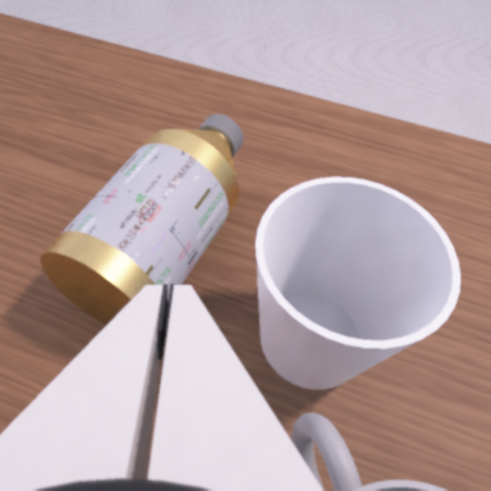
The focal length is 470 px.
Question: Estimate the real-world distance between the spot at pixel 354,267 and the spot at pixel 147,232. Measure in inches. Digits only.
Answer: 5

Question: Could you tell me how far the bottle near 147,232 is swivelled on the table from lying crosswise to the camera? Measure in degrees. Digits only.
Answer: 64

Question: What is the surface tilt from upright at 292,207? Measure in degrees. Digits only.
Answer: 8

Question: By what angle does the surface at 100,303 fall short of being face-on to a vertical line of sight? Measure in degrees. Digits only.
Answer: 90

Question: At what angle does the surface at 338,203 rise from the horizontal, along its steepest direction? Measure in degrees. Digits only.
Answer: 82

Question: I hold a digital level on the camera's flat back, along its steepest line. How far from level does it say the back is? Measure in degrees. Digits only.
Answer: 35

